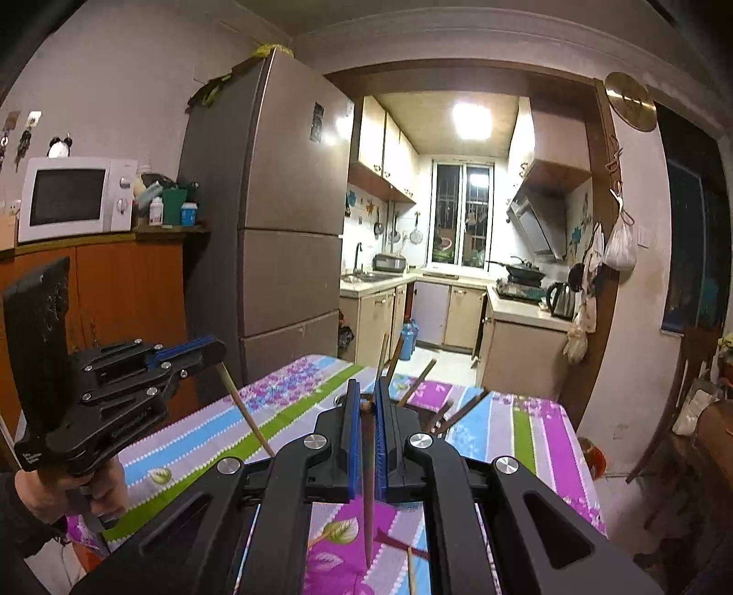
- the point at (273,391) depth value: 0.63 metres
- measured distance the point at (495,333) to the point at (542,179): 1.09 metres
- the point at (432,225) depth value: 3.36 metres
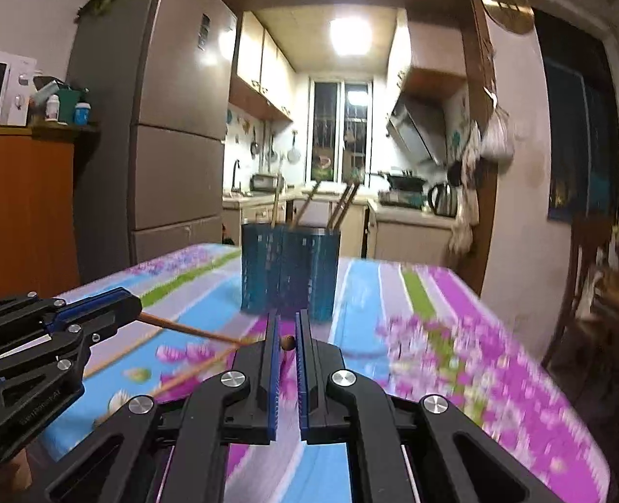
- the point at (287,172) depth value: 3.53 metres
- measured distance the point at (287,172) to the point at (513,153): 2.73 metres
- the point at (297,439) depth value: 0.22 metres
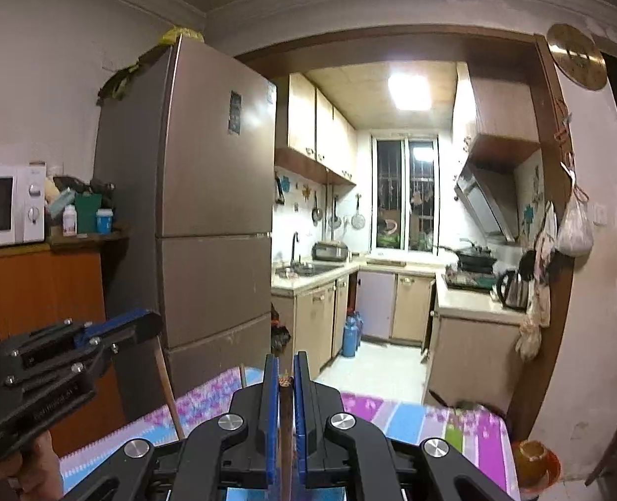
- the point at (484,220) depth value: 2.21 metres
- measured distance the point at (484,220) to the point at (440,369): 1.41 metres
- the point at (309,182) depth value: 3.17 metres
